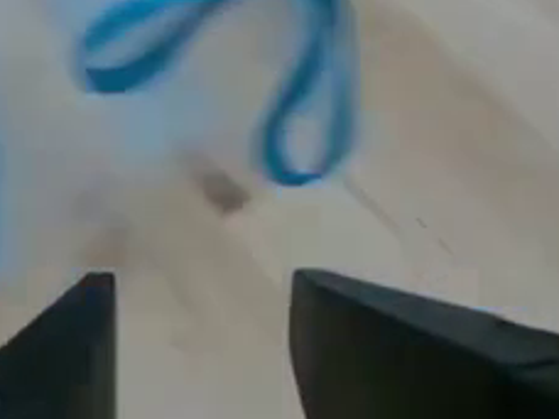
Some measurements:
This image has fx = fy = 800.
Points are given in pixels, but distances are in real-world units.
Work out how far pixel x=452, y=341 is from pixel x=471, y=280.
14.4 centimeters.

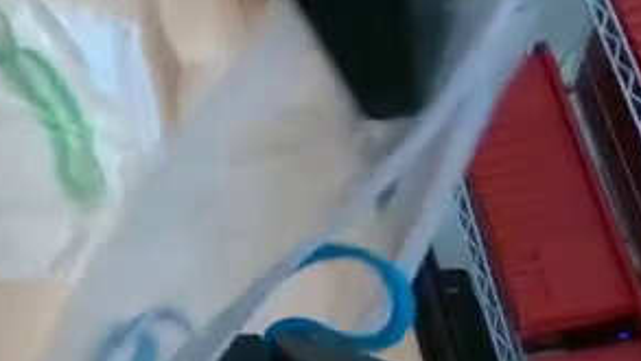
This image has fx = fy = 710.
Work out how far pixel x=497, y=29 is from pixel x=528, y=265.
130.6 centimeters.

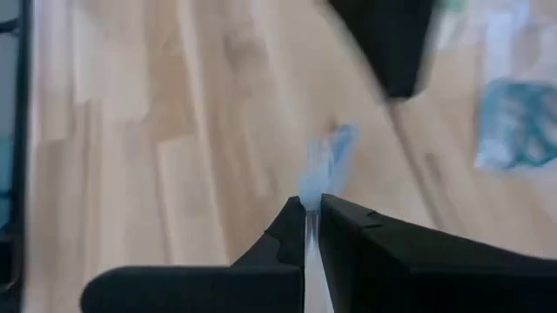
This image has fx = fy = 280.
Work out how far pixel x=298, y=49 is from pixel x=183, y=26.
13.8 centimeters.

